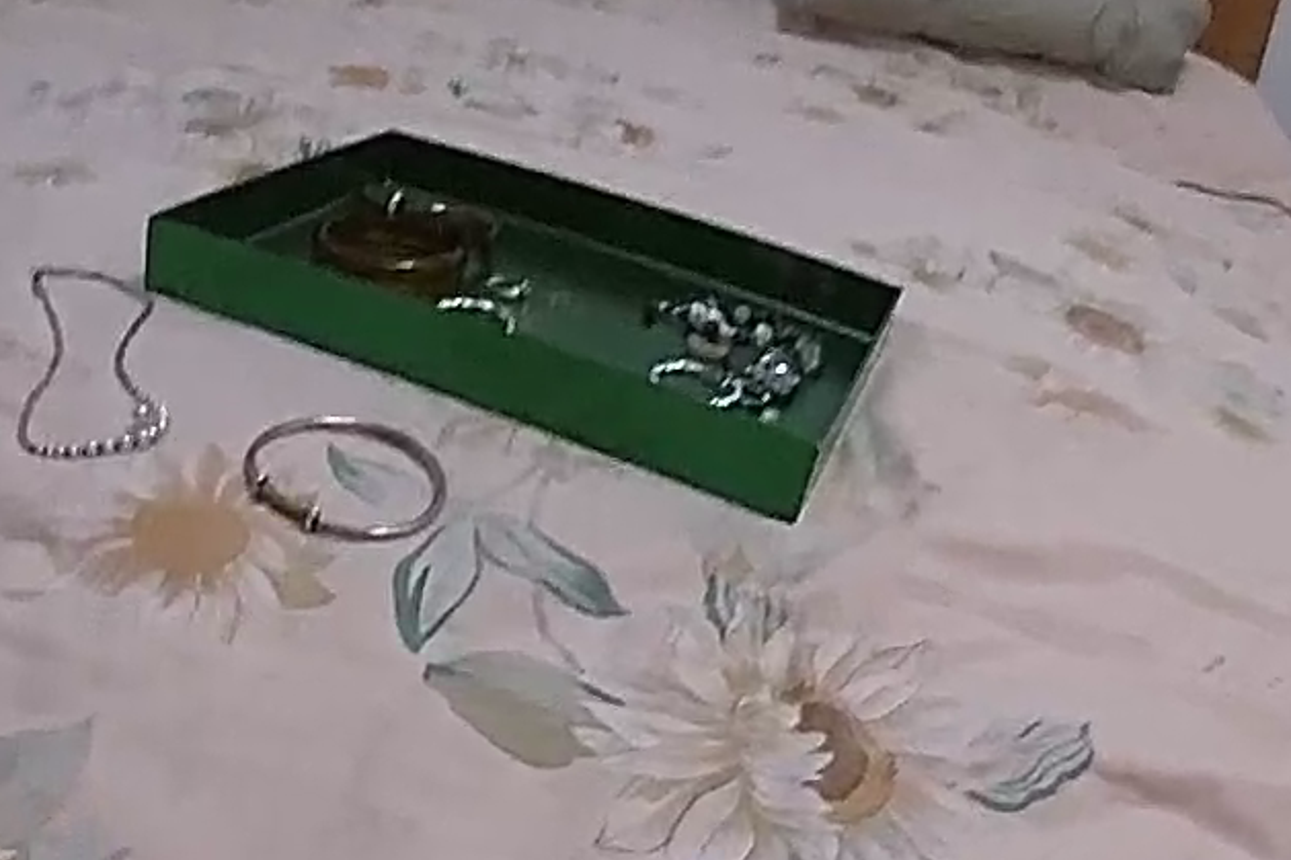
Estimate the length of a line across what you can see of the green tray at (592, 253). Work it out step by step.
Physical size ~ 30.8 cm
Edge pixels: (236, 184), (847, 407)
Apparent size = sqrt((847 - 236)**2 + (407 - 184)**2) = 650 px
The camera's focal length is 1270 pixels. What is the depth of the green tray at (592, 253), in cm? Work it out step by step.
Distance = focal length * physical size / apparent size = 1270 * 30.8 / 650 = 60.2 cm
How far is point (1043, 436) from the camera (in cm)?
54.9
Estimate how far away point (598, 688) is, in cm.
36.1
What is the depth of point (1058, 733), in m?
0.371
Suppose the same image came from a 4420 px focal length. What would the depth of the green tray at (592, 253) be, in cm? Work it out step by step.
Distance = focal length * physical size / apparent size = 4420 * 30.8 / 650 = 209.4 cm
